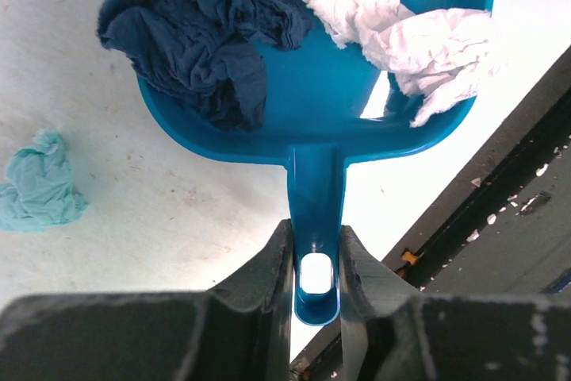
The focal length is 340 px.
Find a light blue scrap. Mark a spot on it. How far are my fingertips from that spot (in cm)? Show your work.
Where the fingertips would meet: pixel (321, 232), depth: about 14.9 cm
Light blue scrap: pixel (36, 202), depth: about 16.2 cm
Ahead = object depth - fingertip depth = 16.2 - 14.9 = 1.3 cm
Right of the fingertips: about -13.7 cm
Down from the fingertips: about -1.3 cm
Straight-line distance = sqrt(ahead^2 + right^2 + down^2) = sqrt(1.3^2 + (-13.7)^2 + (-1.3)^2) = 13.8 cm
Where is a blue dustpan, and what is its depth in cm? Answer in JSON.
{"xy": [319, 136], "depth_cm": 13.5}
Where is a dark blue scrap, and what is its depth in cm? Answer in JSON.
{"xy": [183, 39], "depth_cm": 10.6}
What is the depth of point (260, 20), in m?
0.112
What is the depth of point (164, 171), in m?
0.179
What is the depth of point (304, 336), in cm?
22.2
